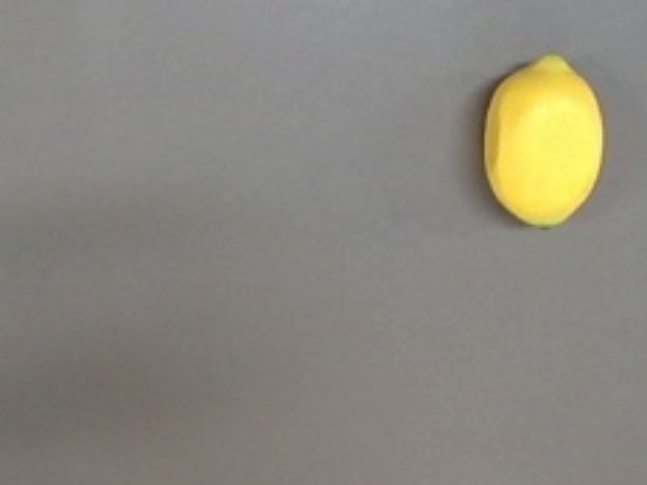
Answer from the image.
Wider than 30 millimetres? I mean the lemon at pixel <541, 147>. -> yes
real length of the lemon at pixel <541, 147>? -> 8.8 centimetres
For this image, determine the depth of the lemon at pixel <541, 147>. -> 56.6 centimetres
